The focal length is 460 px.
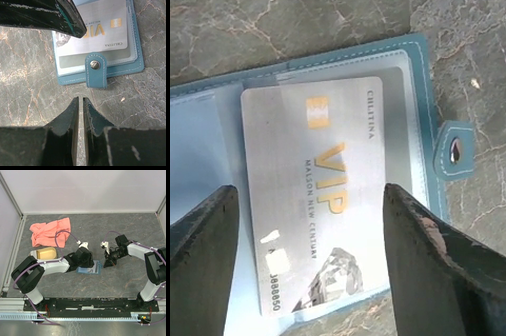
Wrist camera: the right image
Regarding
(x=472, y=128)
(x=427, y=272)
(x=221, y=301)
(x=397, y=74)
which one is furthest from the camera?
(x=472, y=128)

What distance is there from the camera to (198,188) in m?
0.156

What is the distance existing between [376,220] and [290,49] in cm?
7.4

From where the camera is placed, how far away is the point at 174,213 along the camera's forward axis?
15.5 centimetres

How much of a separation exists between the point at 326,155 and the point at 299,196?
1.8 centimetres

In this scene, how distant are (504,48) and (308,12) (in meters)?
0.094

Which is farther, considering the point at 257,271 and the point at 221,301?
the point at 257,271

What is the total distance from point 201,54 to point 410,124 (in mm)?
84

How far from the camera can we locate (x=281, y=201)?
163 mm

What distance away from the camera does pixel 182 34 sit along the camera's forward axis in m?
0.145

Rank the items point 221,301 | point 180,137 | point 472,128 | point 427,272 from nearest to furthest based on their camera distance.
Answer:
point 427,272
point 221,301
point 180,137
point 472,128

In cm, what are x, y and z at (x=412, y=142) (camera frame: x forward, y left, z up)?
(18.3, -3.0, 1.0)

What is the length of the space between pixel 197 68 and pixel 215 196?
0.047m

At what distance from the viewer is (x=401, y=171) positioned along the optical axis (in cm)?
18.3

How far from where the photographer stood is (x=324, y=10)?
16.4cm

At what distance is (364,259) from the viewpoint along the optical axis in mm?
183

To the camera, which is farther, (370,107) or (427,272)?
(370,107)

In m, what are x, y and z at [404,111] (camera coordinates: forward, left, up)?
(0.177, -0.025, 0.022)

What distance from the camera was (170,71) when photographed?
14.6cm

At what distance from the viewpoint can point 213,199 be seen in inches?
5.05

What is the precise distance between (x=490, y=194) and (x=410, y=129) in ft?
0.208

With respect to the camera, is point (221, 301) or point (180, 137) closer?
point (221, 301)

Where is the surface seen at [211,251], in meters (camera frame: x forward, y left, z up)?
(0.107, 0.030, -0.019)
